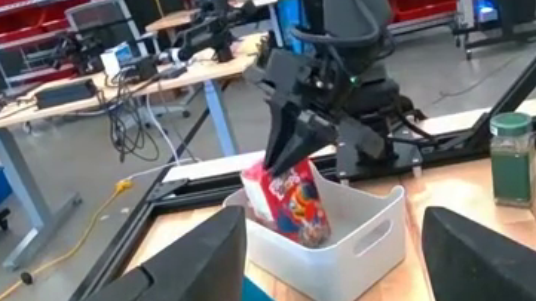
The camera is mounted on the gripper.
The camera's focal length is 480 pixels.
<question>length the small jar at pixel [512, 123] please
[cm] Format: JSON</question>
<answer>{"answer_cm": 11.3}</answer>
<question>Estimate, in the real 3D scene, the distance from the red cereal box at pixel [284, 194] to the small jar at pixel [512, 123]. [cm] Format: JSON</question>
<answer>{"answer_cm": 27.1}</answer>
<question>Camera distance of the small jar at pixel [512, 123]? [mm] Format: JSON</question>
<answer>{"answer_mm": 542}</answer>
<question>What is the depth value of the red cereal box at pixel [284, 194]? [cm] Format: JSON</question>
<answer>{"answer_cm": 53.5}</answer>
